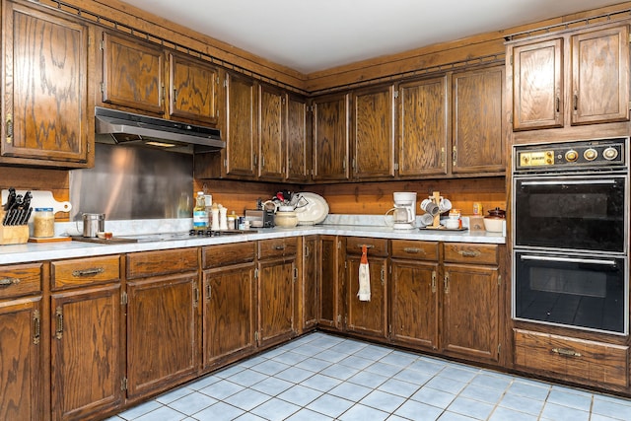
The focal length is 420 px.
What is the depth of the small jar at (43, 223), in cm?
256.7
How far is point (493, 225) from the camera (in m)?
3.336
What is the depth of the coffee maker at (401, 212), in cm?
373.0
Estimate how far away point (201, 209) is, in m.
3.510
